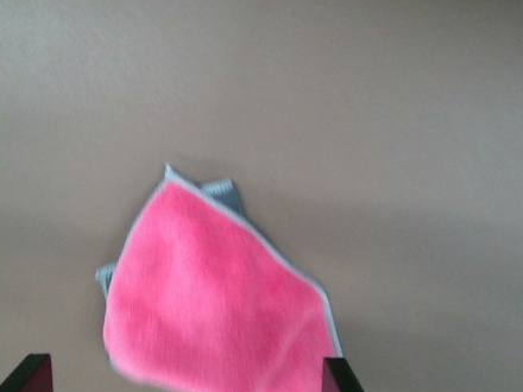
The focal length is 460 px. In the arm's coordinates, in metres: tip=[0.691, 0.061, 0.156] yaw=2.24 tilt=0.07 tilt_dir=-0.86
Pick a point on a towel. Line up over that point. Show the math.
Towel: at (214, 322)
Going straight down, the gripper lands at: (216, 273)
Gap right in the picture ≈ 0.000 m
Gap up in the picture ≈ -0.026 m
Picture right, in the arm's axes = (cos(yaw), sin(yaw)) = (cos(2.24), sin(2.24)) = (-0.620, 0.784)
Picture up, in the arm's axes = (-sin(yaw), cos(yaw)) = (-0.784, -0.620)
Move = gap right * picture right + gap up * picture up = 0.000 * (-0.620, 0.784) + (-0.026) * (-0.784, -0.620) = (0.020, 0.016) m
New position = tip + move = (0.691, 0.061) + (0.020, 0.016) = (0.711, 0.077) m
Distance to move = sqrt(0.020^2 + 0.016^2) = 0.026 m
Already lined up (within 0.02 m)? 0.026 >= 0.02, so no
